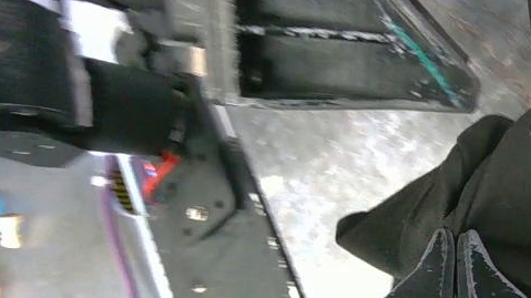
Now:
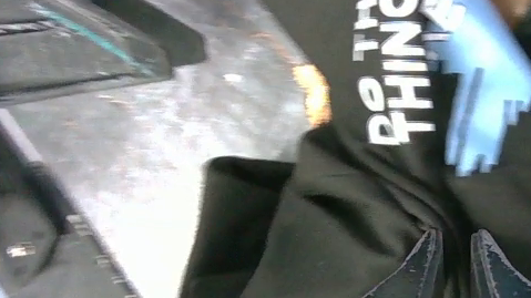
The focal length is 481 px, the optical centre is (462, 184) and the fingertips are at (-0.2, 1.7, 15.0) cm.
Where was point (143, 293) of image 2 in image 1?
[305, 282]
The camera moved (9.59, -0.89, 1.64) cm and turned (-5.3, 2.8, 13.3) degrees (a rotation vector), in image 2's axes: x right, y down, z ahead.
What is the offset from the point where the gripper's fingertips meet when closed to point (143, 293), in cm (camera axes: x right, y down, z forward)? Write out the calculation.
Match in image 1: (305, 282)
Lens distortion: small
Without the rotation = (305, 282) rotated by (5.3, -2.8, -13.3) degrees = (304, 274)
Disparity in x = 304 - 143 = 161 px
Pixels from centre = 304 - 462 = -158 px
Depth = (focal length × move right - pixels from centre × move ahead) / disparity = (481 × 9.59 - (-158) × 1.64) / 161 = (4612.79 - (-259.12)) / 161 = 4871.91 / 161 = 30.3 cm
Right of the camera ≈ -20.3 cm
Down from the camera ≈ 6.9 cm
From the fingertips = (right, down, depth) - fingertips = (-20.3, 6.9, 30.3) - (-0.2, 1.7, 15.0) = (-20.1, 5.2, 15.3) cm
Between the fingers? no
